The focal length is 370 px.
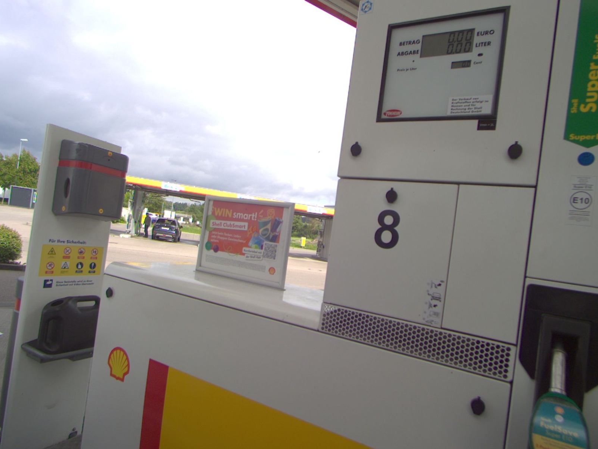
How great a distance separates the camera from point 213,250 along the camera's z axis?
2291 centimetres

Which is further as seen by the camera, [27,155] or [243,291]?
[27,155]

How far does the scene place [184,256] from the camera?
1712 cm

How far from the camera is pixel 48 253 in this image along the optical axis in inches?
488

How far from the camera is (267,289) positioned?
11370 millimetres

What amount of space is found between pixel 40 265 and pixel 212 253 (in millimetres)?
11400

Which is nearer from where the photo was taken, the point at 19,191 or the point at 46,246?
the point at 46,246

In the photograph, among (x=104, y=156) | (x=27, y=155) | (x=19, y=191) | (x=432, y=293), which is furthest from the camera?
(x=27, y=155)

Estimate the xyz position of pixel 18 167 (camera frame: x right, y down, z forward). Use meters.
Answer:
(-35.38, -6.91, 46.07)

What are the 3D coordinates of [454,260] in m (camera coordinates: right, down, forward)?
(11.40, 2.57, 27.21)

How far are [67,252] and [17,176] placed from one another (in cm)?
4160

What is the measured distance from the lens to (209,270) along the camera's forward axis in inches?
557

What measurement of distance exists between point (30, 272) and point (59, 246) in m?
7.47

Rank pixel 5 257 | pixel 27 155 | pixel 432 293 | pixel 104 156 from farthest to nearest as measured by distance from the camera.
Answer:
pixel 27 155
pixel 432 293
pixel 5 257
pixel 104 156

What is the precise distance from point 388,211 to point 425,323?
1823 centimetres

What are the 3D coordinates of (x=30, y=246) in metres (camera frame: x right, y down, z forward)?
(-9.96, 0.77, 13.47)

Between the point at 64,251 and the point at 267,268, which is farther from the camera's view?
the point at 267,268

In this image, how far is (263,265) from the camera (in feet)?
60.5

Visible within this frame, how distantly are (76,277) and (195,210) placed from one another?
26.3 ft

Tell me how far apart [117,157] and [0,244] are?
803cm

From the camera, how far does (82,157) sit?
71.5 inches

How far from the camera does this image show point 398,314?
30.9 feet

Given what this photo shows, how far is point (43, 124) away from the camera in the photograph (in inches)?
73.0
